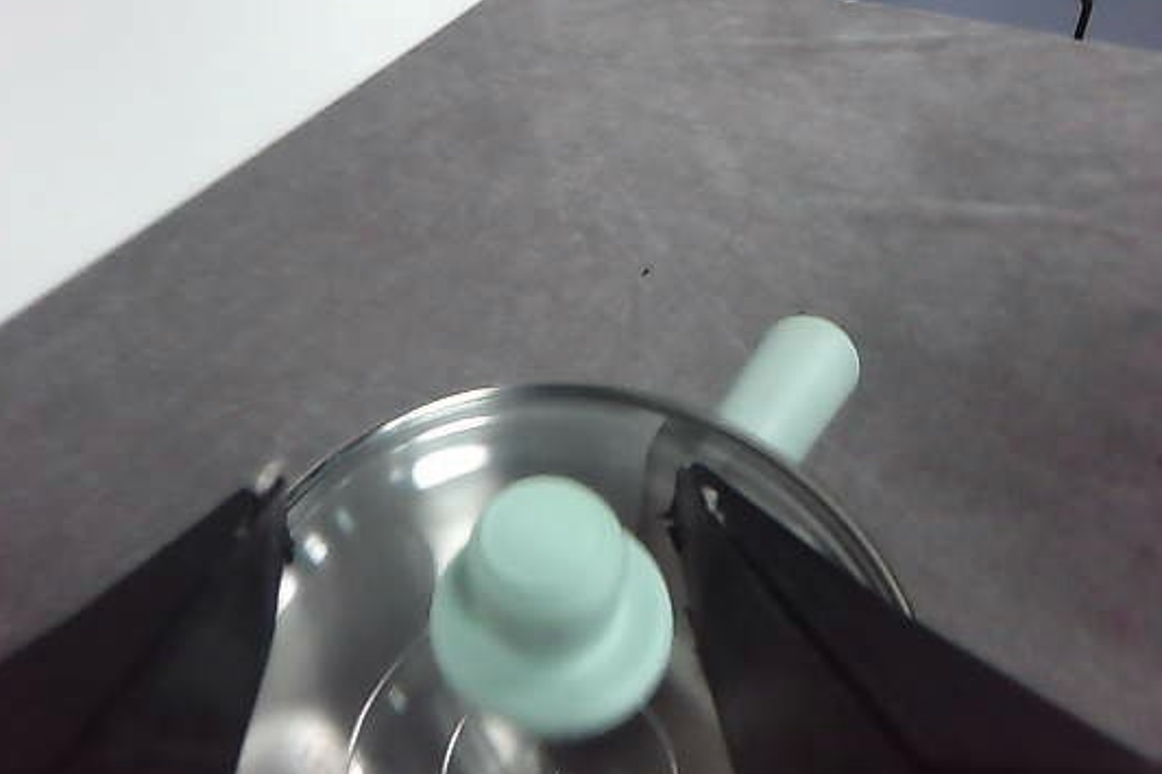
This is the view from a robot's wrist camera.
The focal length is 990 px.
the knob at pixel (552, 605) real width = 1.8in.
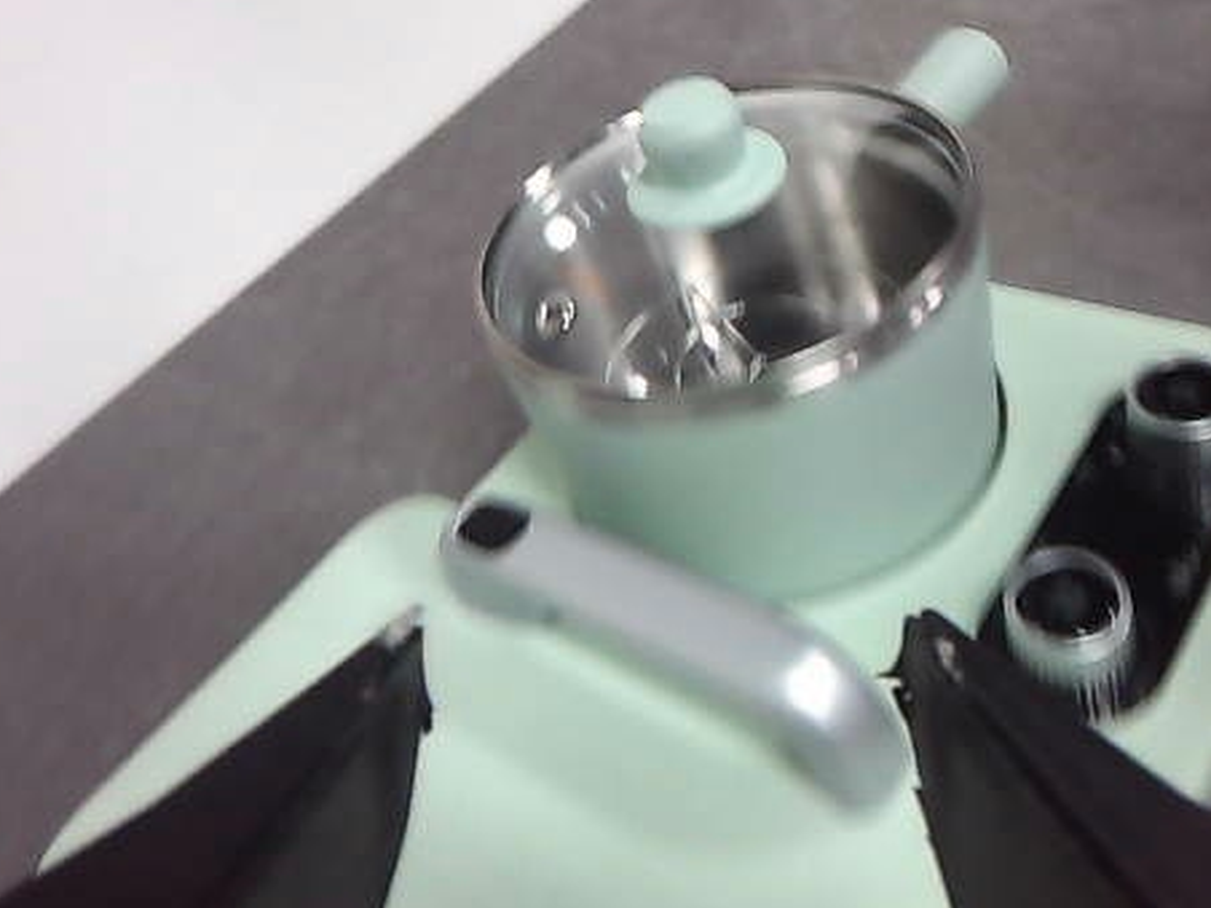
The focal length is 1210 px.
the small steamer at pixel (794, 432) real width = 5.6in.
